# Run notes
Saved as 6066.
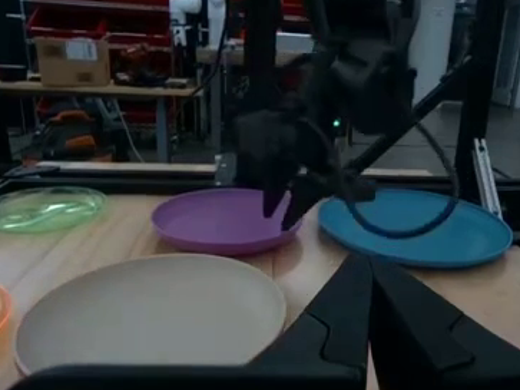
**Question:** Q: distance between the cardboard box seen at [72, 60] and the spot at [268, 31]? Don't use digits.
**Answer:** Two hundred eighty-six centimetres

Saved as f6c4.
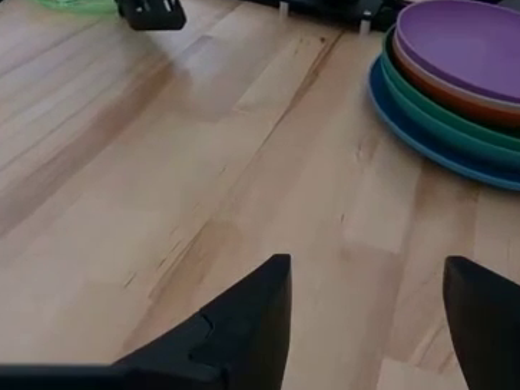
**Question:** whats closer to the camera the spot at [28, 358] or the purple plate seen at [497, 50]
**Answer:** The spot at [28, 358]

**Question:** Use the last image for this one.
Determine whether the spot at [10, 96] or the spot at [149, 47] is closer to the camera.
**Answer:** The spot at [10, 96]

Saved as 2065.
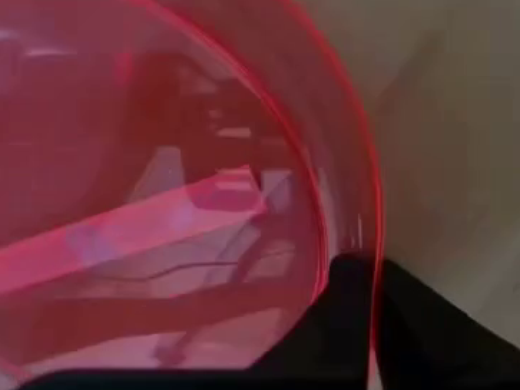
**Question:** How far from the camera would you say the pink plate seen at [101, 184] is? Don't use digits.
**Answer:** Twelve centimetres

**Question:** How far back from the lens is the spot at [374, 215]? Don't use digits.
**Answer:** Ten centimetres

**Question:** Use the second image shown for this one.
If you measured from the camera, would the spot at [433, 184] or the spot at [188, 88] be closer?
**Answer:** The spot at [433, 184]

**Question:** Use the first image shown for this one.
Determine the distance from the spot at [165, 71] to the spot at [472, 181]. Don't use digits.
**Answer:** Two hundred ninety-five centimetres

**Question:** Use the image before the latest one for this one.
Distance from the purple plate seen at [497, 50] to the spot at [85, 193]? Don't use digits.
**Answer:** Thirty-seven centimetres

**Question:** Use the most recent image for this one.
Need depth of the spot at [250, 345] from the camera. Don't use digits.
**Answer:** Twelve centimetres

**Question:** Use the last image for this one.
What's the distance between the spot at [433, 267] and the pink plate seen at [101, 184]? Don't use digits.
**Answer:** Eight centimetres

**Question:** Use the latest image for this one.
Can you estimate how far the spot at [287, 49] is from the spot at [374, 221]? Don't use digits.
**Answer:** Four centimetres

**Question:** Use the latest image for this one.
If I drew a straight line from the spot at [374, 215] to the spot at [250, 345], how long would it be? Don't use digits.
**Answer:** Five centimetres

